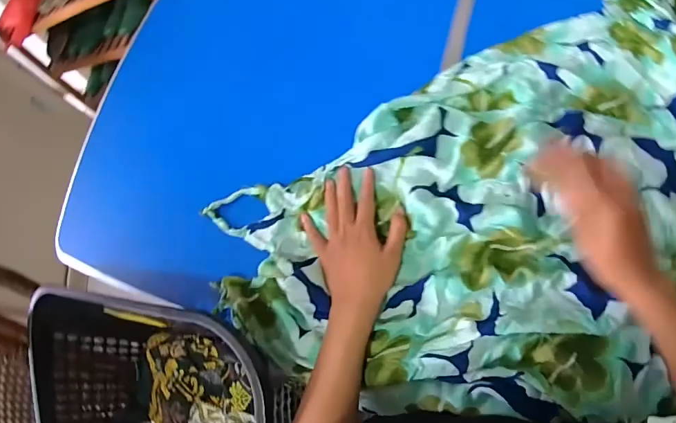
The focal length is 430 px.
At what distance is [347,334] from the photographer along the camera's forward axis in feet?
1.253

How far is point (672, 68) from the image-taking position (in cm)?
39.4

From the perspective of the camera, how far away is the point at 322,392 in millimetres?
366

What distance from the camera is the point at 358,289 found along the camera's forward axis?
40.2 centimetres

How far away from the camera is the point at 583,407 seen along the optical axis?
0.330 m

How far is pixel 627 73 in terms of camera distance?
0.415 meters

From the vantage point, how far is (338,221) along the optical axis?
0.452 m

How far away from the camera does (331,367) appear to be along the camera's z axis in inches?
14.75

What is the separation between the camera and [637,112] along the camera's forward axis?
408 millimetres
